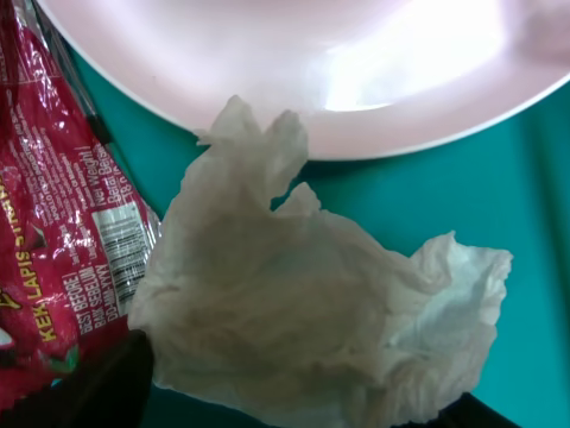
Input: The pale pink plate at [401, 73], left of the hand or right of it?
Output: From what I can see, right.
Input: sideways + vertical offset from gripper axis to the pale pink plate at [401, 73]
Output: The gripper should go 41 mm to the right and 60 mm up.
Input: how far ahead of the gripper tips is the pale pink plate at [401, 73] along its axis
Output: 48 mm from the fingertips.
